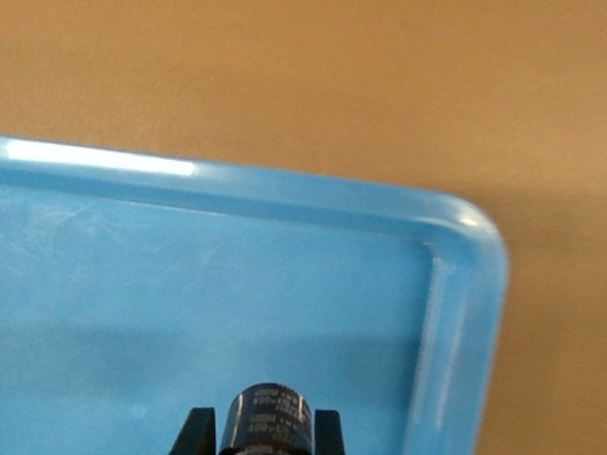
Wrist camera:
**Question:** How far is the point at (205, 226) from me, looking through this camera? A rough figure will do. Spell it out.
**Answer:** Twenty-six centimetres.

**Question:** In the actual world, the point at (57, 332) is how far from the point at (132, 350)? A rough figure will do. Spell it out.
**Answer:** Four centimetres.

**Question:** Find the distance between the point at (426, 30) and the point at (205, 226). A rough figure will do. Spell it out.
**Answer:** Fourteen centimetres.

